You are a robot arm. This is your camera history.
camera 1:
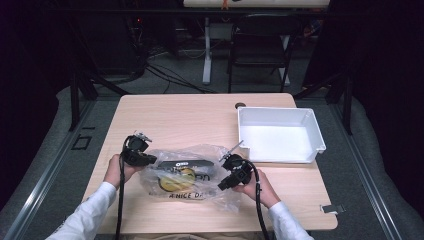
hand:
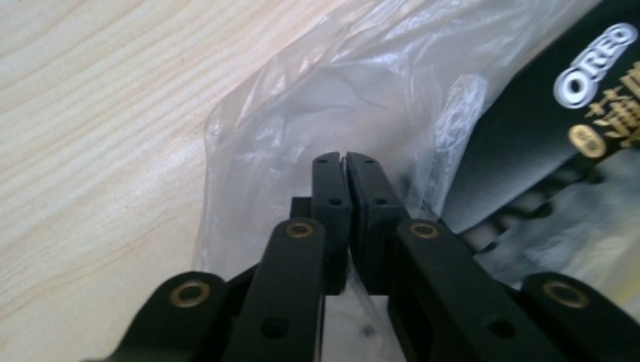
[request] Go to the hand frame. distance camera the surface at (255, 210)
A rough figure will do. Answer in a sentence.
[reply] The estimated depth of the surface at (255, 210) from the camera is 0.14 m.
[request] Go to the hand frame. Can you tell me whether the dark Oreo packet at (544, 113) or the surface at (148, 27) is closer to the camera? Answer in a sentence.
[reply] Checking the dark Oreo packet at (544, 113) against the surface at (148, 27), the one with less depth is the dark Oreo packet at (544, 113).
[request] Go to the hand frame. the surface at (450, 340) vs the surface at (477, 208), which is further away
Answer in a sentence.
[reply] Between the surface at (450, 340) and the surface at (477, 208), the object deeper in the scene is the surface at (477, 208).
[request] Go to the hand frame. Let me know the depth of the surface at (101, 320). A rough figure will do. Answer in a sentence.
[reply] Looking through the camera, the surface at (101, 320) is about 0.13 m away.
